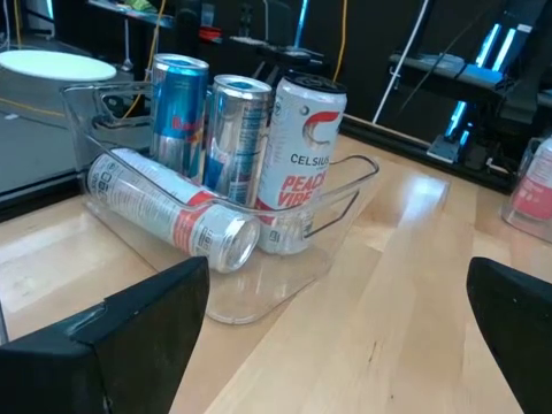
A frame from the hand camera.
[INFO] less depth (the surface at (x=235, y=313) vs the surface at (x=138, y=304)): surface at (x=138, y=304)
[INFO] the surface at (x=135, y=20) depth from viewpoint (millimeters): 2496
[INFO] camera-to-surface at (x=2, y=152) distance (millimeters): 2021
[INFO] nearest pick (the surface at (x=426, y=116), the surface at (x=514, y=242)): surface at (x=514, y=242)
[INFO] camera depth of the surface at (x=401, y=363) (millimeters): 279
